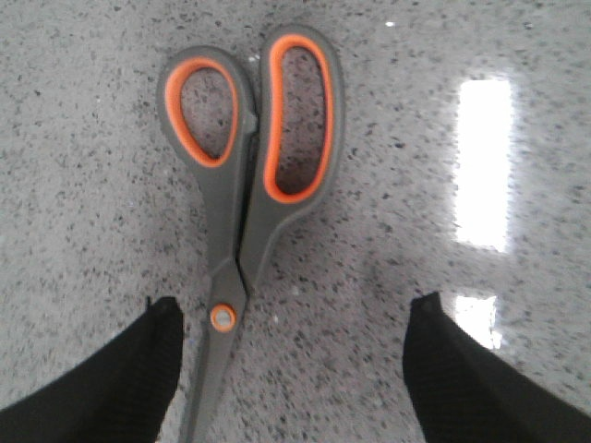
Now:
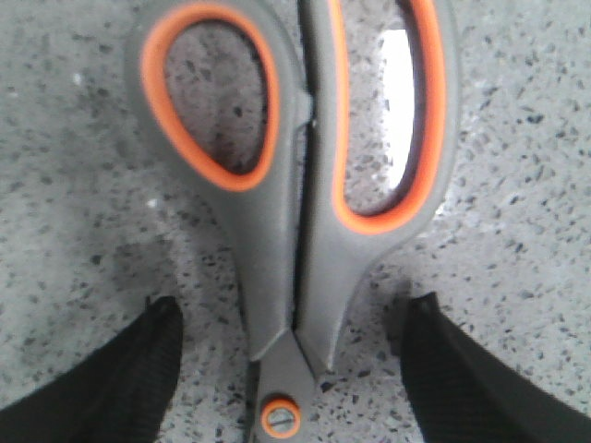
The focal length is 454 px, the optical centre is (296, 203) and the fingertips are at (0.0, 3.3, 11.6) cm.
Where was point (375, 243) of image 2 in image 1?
[290, 210]
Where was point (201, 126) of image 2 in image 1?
[198, 129]
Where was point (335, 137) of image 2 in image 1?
[269, 141]
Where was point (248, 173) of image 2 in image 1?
[218, 157]
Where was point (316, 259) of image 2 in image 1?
[251, 215]
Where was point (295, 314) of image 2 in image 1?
[239, 251]
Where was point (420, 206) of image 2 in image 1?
[317, 188]
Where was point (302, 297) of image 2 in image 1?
[243, 240]
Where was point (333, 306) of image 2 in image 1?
[261, 248]
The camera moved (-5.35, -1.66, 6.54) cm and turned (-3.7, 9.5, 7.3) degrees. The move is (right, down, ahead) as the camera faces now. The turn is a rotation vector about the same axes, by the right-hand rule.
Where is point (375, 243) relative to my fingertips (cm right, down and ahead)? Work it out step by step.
Match in image 1: (290, 210)
Lens distortion: small
With the camera's turn undone = (290, 210) rotated by (3.7, -9.5, -7.3) degrees = (213, 186)
Disparity in x = 213 - 375 = -162 px
Pixels from centre = 213 - 296 = -83 px
Depth = (focal length · move right - pixels from centre · move ahead) / disparity = (454 · (-5.35) - (-83) · 6.54) / (-162) = (-2428.9 - (-542.82)) / (-162) = -1886.08 / (-162) = 11.6 cm
Right of the camera = (x - centre x) · depth / focal length = (375 - 296) · 11.6 / 454 = 2.0 cm
Down from the camera = (y - centre y) · depth / focal length = (243 - 203) · 11.6 / 454 = 1.0 cm
Offset = (right, down, depth) - fingertips = (2.0, 1.0, 11.6) - (0.0, 3.3, 11.6) = (2.0, -2.3, 0.0) cm
Is that point where the fingertips would close? no
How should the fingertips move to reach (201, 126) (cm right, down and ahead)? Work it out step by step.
Match in image 1: (198, 129)
Lens distortion: small
With the camera's turn undone = (198, 129) rotated by (3.7, -9.5, -7.3) degrees = (103, 113)
Disparity in x = 103 - 201 = -98 px
Pixels from centre = 103 - 296 = -193 px
Depth = (focal length · move right - pixels from centre · move ahead) / disparity = (454 · (-5.35) - (-193) · 6.54) / (-98) = (-2428.9 - (-1262.22)) / (-98) = -1166.68 / (-98) = 11.9 cm
Right of the camera = (x - centre x) · depth / focal length = (201 - 296) · 11.9 / 454 = -2.5 cm
Down from the camera = (y - centre y) · depth / focal length = (126 - 203) · 11.9 / 454 = -2.0 cm
Offset = (right, down, depth) - fingertips = (-2.5, -2.0, 11.9) - (0.0, 3.3, 11.6) = (-2.5, -5.3, 0.3) cm
Is that point where the fingertips would close? no
